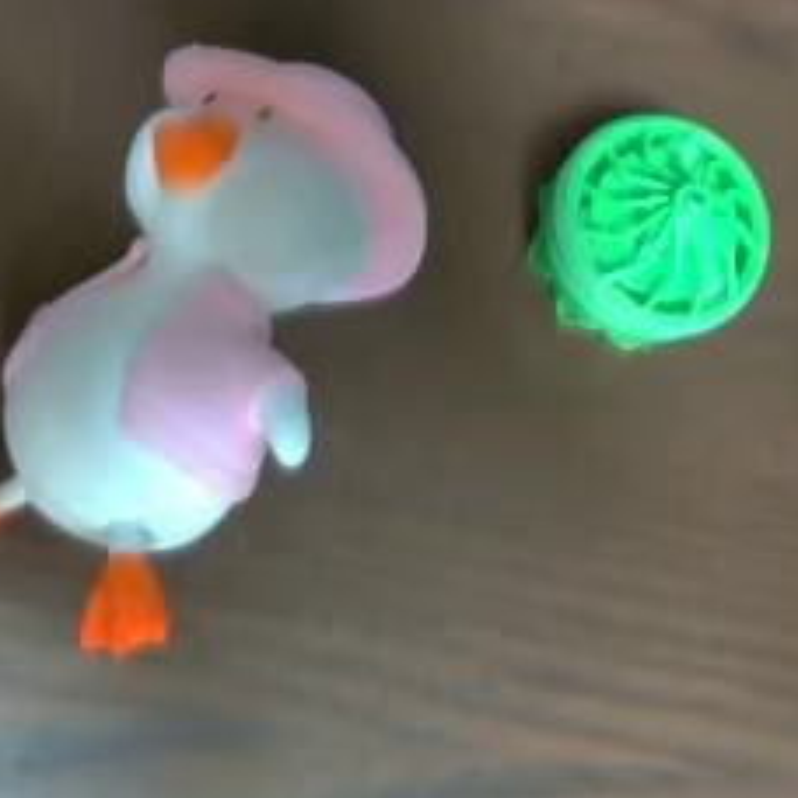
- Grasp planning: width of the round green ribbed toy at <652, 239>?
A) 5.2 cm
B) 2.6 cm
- A
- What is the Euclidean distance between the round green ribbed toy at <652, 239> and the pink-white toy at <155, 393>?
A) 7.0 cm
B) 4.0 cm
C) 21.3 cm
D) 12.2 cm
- D
